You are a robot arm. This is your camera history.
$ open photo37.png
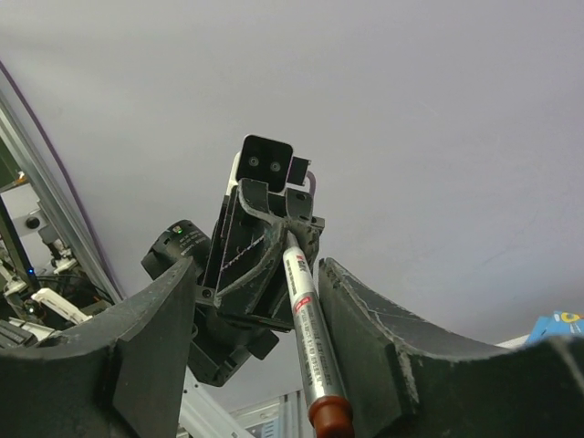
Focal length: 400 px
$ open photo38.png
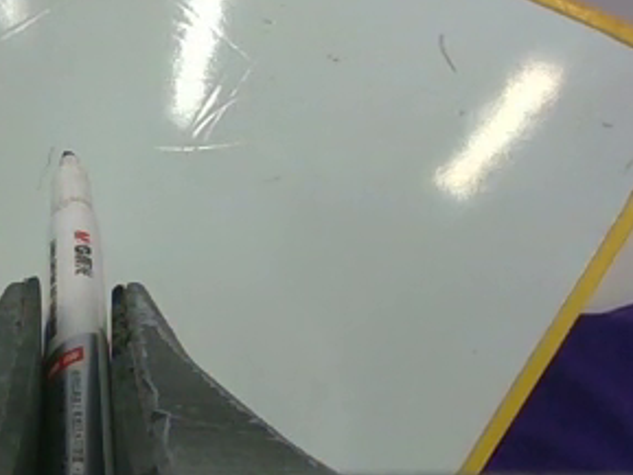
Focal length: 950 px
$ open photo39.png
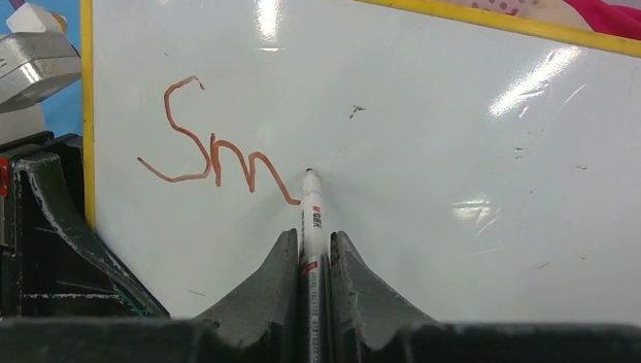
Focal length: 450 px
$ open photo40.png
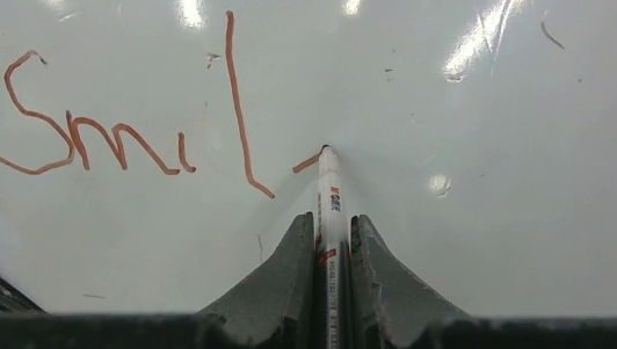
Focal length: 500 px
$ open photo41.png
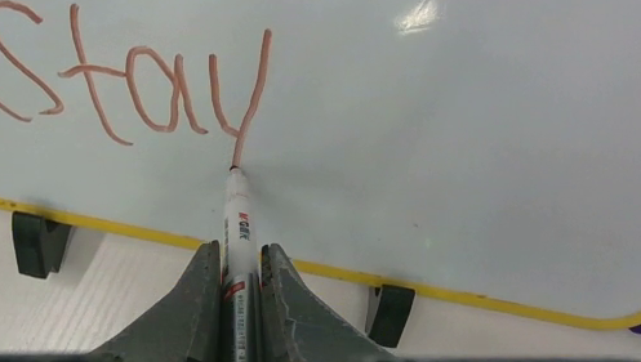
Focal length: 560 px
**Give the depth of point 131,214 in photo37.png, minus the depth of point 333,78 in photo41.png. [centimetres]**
55.5cm

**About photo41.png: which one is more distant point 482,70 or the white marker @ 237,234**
point 482,70

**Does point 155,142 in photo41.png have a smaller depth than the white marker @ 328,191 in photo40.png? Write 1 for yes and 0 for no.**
0

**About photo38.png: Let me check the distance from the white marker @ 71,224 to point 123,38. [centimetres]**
19.8cm

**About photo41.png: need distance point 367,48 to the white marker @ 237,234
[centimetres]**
7.8cm

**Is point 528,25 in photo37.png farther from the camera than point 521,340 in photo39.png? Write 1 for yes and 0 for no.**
1

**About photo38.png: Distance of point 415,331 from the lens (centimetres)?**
35.2cm

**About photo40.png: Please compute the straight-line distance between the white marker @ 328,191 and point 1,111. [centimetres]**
16.3cm

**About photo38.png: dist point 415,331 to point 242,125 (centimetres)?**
9.5cm

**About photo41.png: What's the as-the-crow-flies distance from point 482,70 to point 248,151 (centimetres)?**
8.4cm

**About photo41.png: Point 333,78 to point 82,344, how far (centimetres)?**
16.2cm

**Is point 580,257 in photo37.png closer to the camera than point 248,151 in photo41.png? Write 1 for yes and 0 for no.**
0

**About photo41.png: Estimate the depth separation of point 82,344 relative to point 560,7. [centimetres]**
6.5cm

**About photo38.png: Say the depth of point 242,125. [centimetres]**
34.7cm

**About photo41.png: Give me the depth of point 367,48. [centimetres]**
18.2cm

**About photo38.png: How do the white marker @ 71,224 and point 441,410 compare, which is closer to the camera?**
the white marker @ 71,224

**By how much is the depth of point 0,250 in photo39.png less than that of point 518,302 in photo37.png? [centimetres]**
58.2cm

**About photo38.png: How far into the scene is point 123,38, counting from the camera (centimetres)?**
34.6cm

